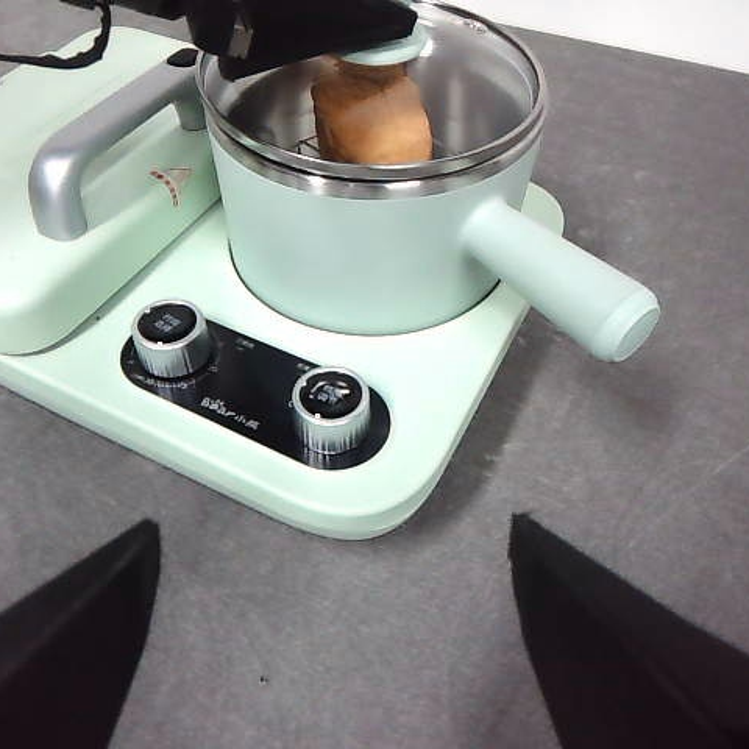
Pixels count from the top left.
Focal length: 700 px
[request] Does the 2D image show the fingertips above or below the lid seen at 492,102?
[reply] The fingertips appear below the lid seen at 492,102 in the 2D image.
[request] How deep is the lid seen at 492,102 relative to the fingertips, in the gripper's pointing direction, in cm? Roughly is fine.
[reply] Measured along the approach axis, the fingertips are short of the lid seen at 492,102 by 27 cm.
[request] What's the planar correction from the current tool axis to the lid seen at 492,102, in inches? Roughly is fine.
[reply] To line the gripper up with the lid seen at 492,102 in its own frame, it should move 3 in right and 3 in up.
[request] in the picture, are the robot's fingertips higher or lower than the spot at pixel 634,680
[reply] In the picture, the robot's fingertips appear higher than the spot at pixel 634,680.
